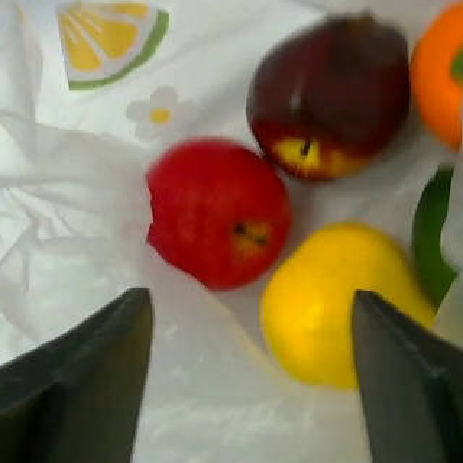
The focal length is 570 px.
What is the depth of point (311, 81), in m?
0.256
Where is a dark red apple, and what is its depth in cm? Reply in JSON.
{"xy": [332, 93], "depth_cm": 25.6}
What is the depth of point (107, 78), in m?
0.386
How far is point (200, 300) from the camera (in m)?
0.322
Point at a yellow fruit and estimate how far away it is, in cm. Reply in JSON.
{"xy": [336, 304], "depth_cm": 23.2}
